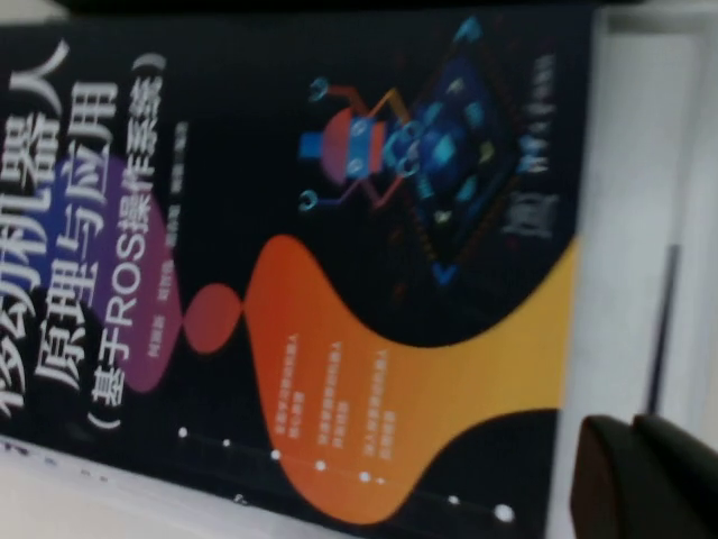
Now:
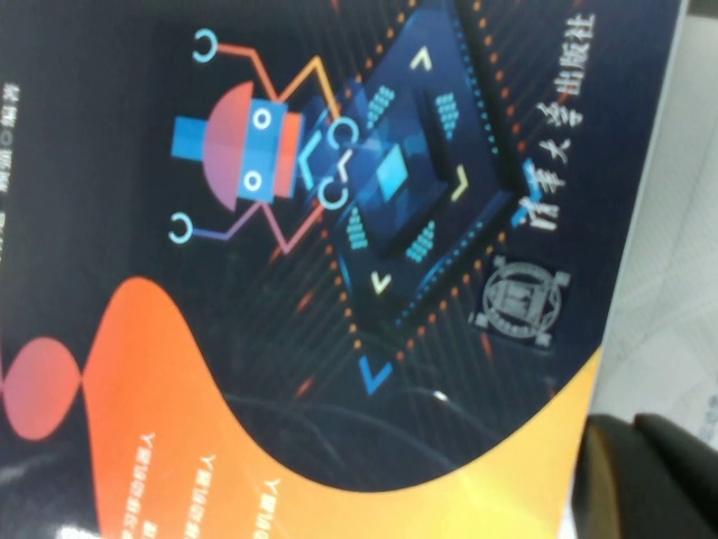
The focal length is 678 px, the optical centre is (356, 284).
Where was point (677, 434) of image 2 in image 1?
on the gripper
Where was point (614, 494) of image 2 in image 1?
on the gripper
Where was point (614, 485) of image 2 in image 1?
on the gripper
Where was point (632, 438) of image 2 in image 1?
on the gripper
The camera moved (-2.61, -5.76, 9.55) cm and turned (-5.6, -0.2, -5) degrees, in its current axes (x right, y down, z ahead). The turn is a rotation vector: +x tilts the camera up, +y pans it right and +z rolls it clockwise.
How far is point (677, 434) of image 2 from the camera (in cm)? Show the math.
Same point in image 1: it moves with the camera, so can't triangulate
Estimated depth ≈ 10.7 cm
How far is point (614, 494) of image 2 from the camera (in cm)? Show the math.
Same point in image 1: it moves with the camera, so can't triangulate
Estimated depth ≈ 9.3 cm
